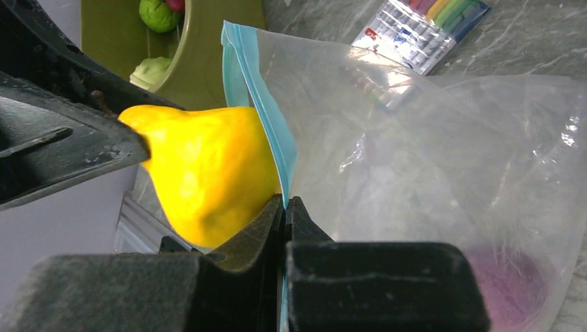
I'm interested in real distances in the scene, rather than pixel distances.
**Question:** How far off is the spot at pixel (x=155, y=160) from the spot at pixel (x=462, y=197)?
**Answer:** 28.1 centimeters

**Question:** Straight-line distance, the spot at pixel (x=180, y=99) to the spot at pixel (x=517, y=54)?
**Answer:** 36.0 centimeters

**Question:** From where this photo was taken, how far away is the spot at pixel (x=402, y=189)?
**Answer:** 32.9 centimeters

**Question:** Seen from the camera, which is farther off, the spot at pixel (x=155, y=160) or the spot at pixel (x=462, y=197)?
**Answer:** The spot at pixel (x=462, y=197)

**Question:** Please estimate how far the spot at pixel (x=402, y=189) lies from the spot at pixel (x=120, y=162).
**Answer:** 27.6 centimeters

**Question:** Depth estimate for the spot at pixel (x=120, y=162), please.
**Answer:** 13.7 centimeters

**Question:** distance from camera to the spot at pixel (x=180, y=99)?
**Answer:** 36.4 centimeters

